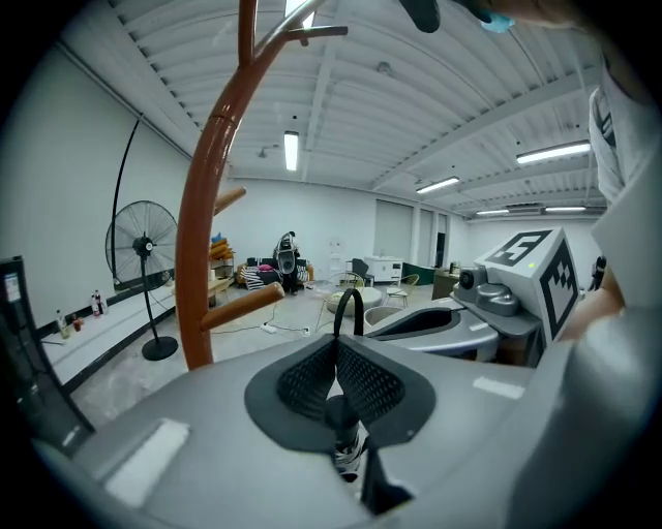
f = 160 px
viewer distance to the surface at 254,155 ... 2.54 m.
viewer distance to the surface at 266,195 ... 3.39 m.
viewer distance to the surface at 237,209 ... 3.25 m.
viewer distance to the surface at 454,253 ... 4.74 m.
